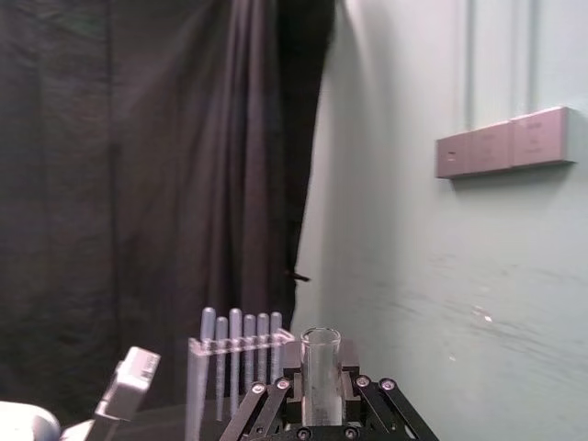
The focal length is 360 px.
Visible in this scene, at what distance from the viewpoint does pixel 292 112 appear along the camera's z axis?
1.204 meters

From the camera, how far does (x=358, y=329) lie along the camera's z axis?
3.730 ft

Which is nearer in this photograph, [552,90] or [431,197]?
[552,90]

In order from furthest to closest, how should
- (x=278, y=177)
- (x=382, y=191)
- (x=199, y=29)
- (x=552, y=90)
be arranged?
(x=199, y=29) → (x=382, y=191) → (x=278, y=177) → (x=552, y=90)

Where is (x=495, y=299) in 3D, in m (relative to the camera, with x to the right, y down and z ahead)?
(0.392, 0.146, 0.711)

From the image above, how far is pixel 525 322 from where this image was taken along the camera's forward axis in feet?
2.149

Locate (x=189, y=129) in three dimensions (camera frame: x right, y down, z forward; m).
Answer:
(-0.347, -0.314, 1.162)

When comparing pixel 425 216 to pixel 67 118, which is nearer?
pixel 425 216

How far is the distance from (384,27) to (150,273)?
1030 millimetres

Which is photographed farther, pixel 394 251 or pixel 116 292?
pixel 116 292

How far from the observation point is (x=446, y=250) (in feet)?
2.705

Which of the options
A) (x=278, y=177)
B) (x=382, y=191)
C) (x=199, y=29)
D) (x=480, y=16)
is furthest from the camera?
(x=199, y=29)

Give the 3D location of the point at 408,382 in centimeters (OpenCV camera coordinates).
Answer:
(28.7, 40.4, 92.9)

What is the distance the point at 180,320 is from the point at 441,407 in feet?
2.548

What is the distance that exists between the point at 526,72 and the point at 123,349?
1.262m

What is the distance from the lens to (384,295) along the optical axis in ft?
3.363

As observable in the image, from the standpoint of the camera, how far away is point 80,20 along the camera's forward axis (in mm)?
1098

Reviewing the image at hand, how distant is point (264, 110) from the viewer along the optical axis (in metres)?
0.942

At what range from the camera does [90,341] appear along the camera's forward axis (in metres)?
1.100

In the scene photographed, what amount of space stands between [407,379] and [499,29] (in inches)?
32.66

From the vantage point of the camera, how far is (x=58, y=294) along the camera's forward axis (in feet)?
3.557

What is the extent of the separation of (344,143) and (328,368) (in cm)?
114.3

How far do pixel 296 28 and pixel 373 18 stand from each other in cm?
25.7
